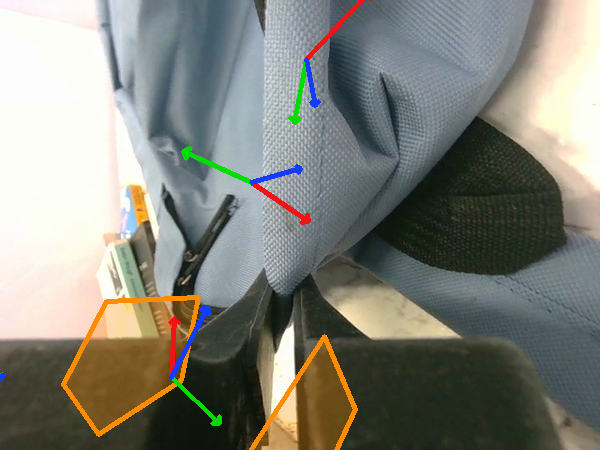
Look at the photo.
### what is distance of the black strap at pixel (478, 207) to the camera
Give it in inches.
4.5 inches

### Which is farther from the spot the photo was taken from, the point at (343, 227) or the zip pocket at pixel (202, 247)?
The zip pocket at pixel (202, 247)

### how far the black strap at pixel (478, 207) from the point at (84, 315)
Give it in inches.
32.9 inches

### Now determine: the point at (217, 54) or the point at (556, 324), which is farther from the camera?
The point at (217, 54)

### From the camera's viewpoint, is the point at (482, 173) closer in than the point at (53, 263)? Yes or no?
Yes

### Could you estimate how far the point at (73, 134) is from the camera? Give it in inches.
30.1 inches

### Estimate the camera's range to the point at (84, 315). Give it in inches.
29.6 inches

